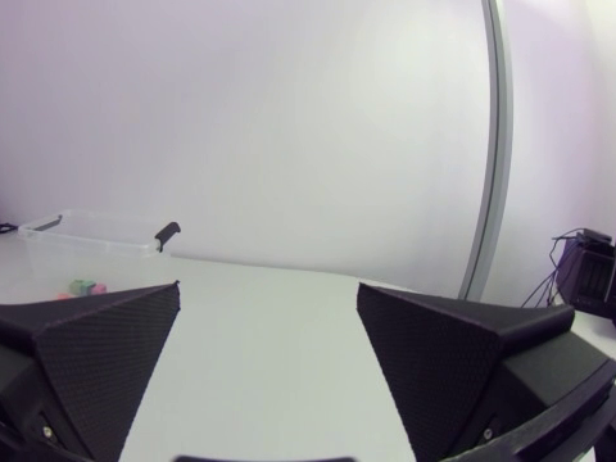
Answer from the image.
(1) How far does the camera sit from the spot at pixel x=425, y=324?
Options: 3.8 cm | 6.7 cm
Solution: 6.7 cm
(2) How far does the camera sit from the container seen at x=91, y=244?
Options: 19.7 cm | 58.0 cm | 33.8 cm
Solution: 33.8 cm
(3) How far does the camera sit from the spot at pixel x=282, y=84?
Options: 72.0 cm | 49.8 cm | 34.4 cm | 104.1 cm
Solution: 72.0 cm
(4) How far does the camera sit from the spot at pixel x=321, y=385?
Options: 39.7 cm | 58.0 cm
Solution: 39.7 cm
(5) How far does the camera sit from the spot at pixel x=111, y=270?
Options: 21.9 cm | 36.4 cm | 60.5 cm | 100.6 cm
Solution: 36.4 cm
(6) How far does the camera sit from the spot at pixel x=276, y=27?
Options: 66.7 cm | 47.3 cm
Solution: 66.7 cm
